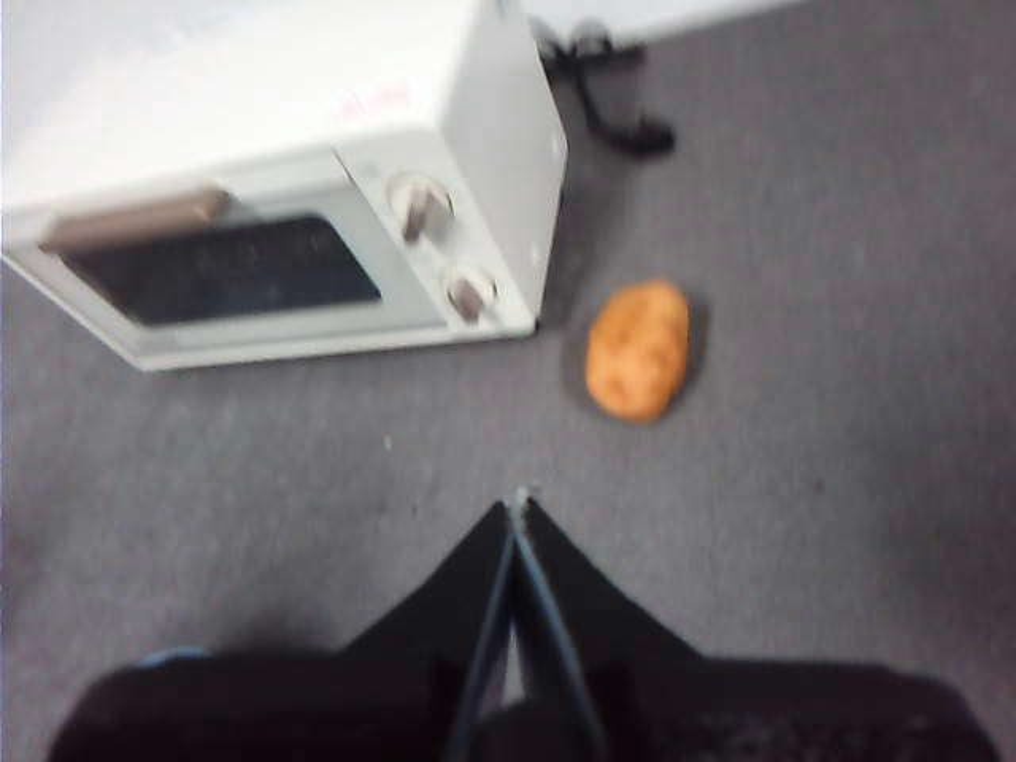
Question: Estimate the round orange-brown potato at (637, 356)'s real width, not how big it looks in the image. Answer in cm.
Answer: 6.1

Question: Longest side of the round orange-brown potato at (637, 356) — how long? Answer in cm.
Answer: 9.2

Question: So how far away from us is the round orange-brown potato at (637, 356) in this picture? Answer in cm.
Answer: 43.2

